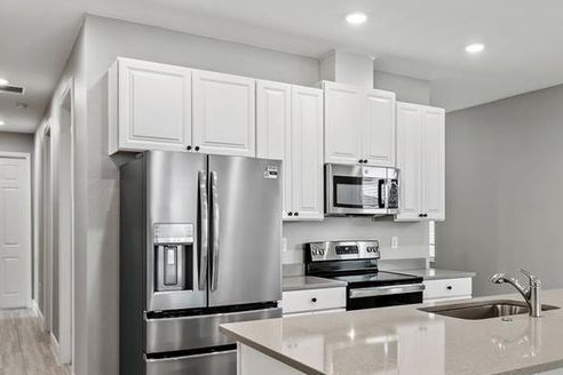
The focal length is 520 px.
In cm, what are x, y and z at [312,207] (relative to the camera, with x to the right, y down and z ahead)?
(25, 17, 411)

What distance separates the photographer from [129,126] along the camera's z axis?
10.9ft

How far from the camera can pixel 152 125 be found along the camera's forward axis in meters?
3.40

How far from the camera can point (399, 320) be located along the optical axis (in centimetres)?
218

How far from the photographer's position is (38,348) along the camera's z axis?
17.5ft

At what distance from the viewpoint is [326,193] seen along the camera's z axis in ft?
13.8

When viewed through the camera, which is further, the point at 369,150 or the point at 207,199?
the point at 369,150

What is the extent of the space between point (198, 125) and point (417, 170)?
2109 millimetres

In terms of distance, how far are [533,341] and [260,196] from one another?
6.34 ft

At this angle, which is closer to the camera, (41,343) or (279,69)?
(279,69)

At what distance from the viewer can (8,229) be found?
7.70m

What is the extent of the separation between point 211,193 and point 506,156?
4.03 meters

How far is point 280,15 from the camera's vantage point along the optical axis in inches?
142

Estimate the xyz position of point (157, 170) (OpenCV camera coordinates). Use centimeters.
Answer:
(-72, -9, 303)

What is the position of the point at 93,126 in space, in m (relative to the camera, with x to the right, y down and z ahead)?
(-1.29, -0.41, 3.62)

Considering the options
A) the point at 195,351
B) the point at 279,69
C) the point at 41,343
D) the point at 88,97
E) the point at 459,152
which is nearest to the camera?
the point at 195,351

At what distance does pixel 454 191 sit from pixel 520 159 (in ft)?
3.43

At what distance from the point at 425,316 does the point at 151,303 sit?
61.7 inches

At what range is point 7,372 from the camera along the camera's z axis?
4.47m

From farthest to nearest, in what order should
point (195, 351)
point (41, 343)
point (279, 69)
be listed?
point (41, 343)
point (279, 69)
point (195, 351)

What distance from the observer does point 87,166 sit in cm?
360

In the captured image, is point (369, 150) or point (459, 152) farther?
point (459, 152)

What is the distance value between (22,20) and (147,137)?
4.36 feet
